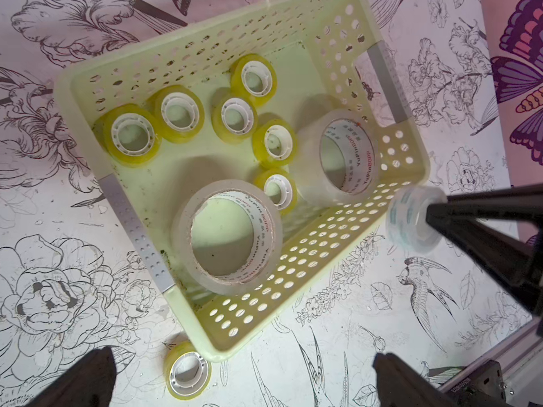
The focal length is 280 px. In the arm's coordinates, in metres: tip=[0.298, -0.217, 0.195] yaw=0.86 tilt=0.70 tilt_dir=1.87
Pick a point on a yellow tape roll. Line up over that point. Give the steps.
Yellow tape roll: at (187, 369)
Where the gripper would land: (182, 305)
Gap right in the image ≈ 0.025 m
Gap up in the image ≈ -0.073 m
Image right, in the arm's axes = (cos(yaw), sin(yaw)) = (cos(0.86), sin(0.86)) = (0.652, 0.758)
Image up, in the arm's axes = (-sin(yaw), cos(yaw)) = (-0.758, 0.652)
Move = gap right * image right + gap up * image up = 0.025 * (0.652, 0.758) + (-0.073) * (-0.758, 0.652) = (0.072, -0.029) m
Target = tip + move = (0.298, -0.217) + (0.072, -0.029) = (0.370, -0.246) m
Distance to move = sqrt(0.072^2 + (-0.029)^2) = 0.078 m
Lined up already (within 0.02 m)? 0.078 >= 0.02, so no
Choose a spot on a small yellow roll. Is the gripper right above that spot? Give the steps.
Small yellow roll: at (250, 64)
Where the gripper would land: (182, 305)
Gap right in the image ≈ 0.078 m
Gap up in the image ≈ 0.215 m
Image right, in the arm's axes = (cos(yaw), sin(yaw)) = (cos(0.86), sin(0.86)) = (0.652, 0.758)
Image up, in the arm's axes = (-sin(yaw), cos(yaw)) = (-0.758, 0.652)
Move = gap right * image right + gap up * image up = 0.078 * (0.652, 0.758) + 0.215 * (-0.758, 0.652) = (-0.112, 0.199) m
Target = tip + move = (0.298, -0.217) + (-0.112, 0.199) = (0.186, -0.018) m
Distance to move = sqrt((-0.112)^2 + 0.199^2) = 0.228 m
Lined up (within 0.02 m)? 0.228 >= 0.02, so no
